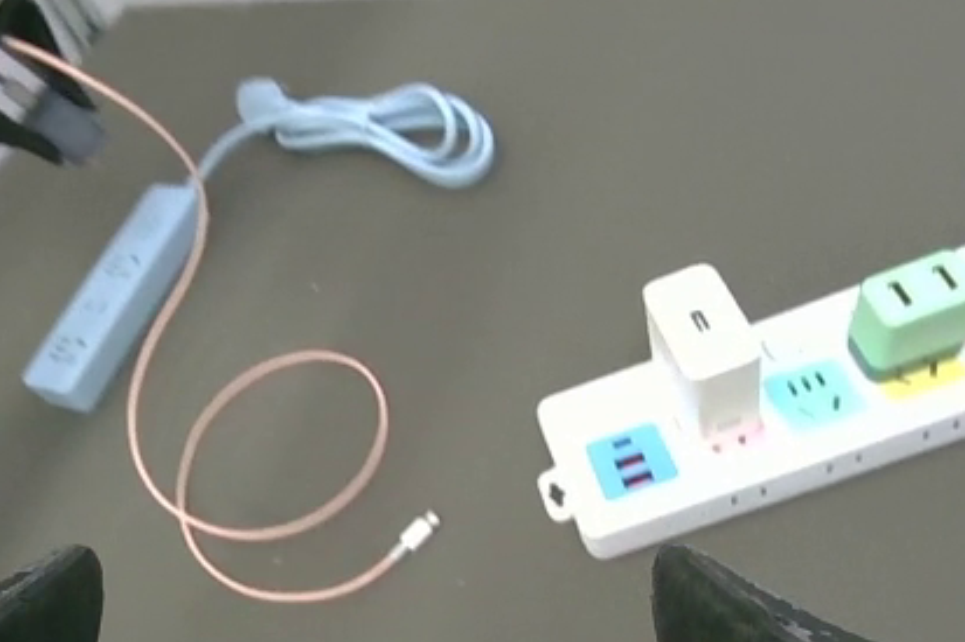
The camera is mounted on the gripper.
Which vertical direction in the frame gets the plug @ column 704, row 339 over to the power strip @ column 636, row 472?
(a) up (b) down
b
Would the plug need to move right or left in this photo to end up aligned with the gripper?
(a) right (b) left
b
Name the horizontal side of the power strip, as seen in the picture, where the gripper is.
(a) right (b) left
b
